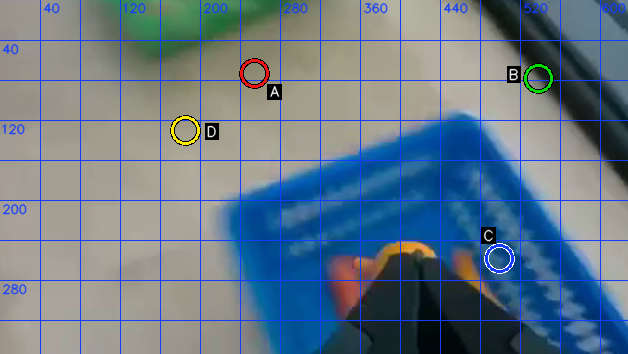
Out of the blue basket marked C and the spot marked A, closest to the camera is the blue basket marked C.
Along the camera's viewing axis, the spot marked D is 28.0 cm out.
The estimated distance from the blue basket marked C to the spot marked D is 17.2 cm.
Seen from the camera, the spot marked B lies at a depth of 29.4 cm.
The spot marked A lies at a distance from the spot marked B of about 16.6 cm.
